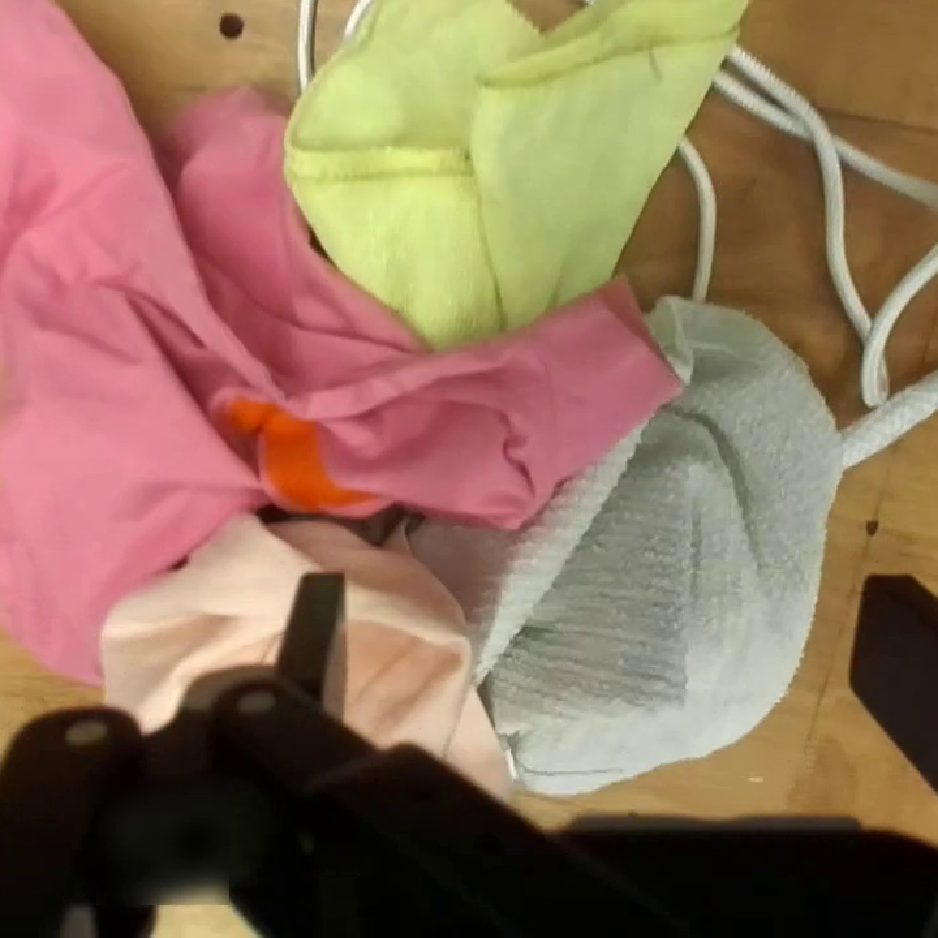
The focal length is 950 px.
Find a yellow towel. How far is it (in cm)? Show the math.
Position in the image: (392, 194)
Opposite edges: (284, 173), (661, 173)
Size in pixels = 661 - 284 = 377 px
Real size ≈ 12.9 cm
Distance = focal length × real size / size in pixels = 950 × 12.9 / 377 = 32.5 cm
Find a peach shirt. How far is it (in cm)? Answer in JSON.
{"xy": [408, 650], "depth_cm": 27.7}
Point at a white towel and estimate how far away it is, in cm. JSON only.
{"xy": [693, 559], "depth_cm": 30.9}
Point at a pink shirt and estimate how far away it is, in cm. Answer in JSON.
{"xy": [82, 416], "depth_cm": 32.2}
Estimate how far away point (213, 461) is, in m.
0.313
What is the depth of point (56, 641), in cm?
38.5
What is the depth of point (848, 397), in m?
0.378
